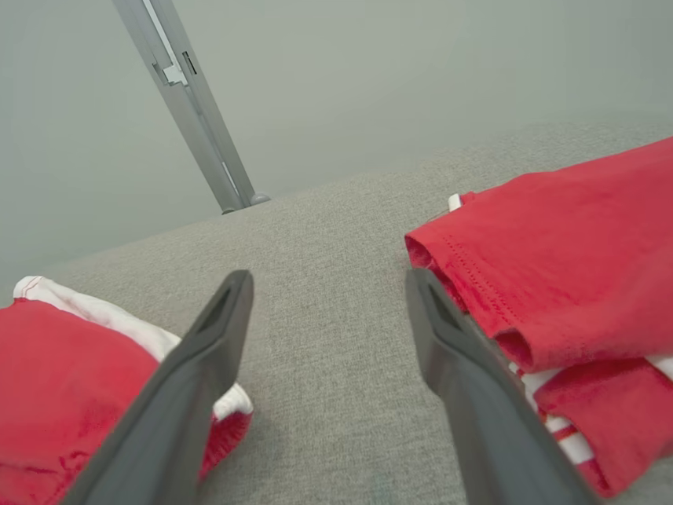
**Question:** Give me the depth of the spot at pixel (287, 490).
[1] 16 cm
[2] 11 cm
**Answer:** [1] 16 cm

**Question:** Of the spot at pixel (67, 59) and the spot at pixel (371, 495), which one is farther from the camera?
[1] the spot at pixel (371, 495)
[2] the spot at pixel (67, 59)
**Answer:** [2] the spot at pixel (67, 59)

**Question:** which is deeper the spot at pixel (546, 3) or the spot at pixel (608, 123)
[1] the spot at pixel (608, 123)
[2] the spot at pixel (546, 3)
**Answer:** [2] the spot at pixel (546, 3)

